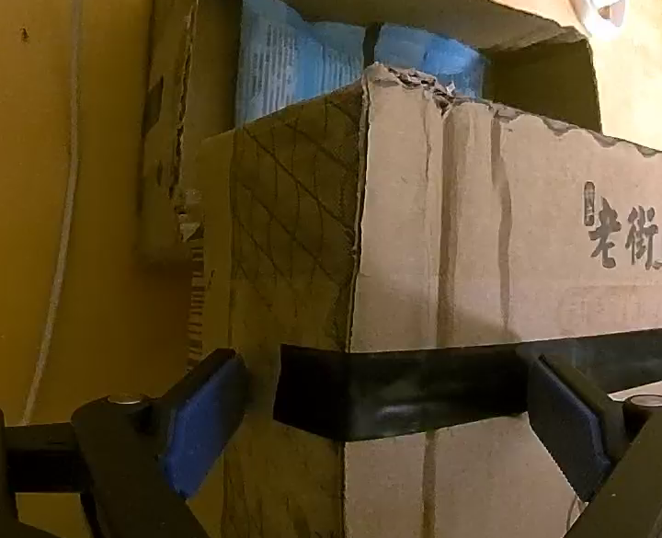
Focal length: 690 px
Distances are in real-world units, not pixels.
Please compute the straight-line distance between point (103, 70) and point (163, 21). 37mm
Please compute the straight-line distance between point (539, 466) and point (44, 360). 209mm
Please compute the straight-line distance between point (286, 149) and point (571, 327). 79mm
